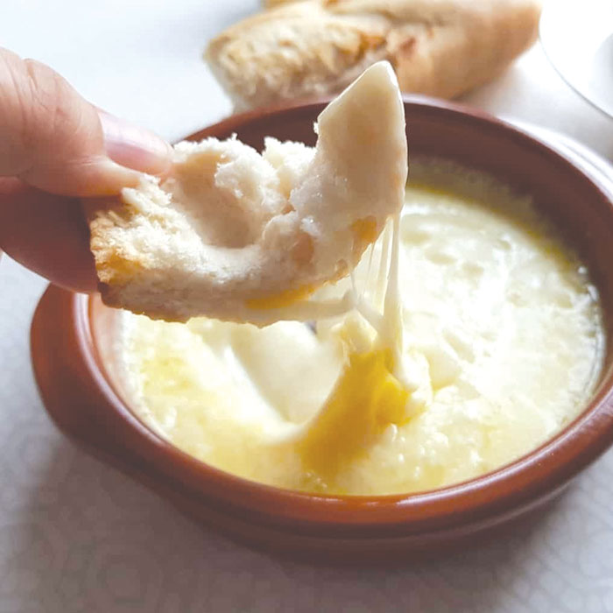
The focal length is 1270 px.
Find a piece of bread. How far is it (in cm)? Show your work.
Position in the image: (256, 214)
Endpoints: (101, 291), (405, 144)
Size in pixels = √((405 - 101)² + (291 - 144)²) = 338 px
Real size ≈ 6.5 cm
Distance = focal length · real size / size in pixels = 1270 · 6.5 / 338 = 24.4 cm
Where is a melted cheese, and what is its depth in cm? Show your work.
Position in the image: (390, 360)
Endpoints: (148, 423), (596, 297)
Size in pixels = √((596 - 148)² + (423 - 297)²) = 465 px
Real size ≈ 10.8 cm
Distance = focal length · real size / size in pixels = 1270 · 10.8 / 465 = 29.5 cm
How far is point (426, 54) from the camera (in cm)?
36.1
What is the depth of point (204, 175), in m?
0.26
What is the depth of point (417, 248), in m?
0.33
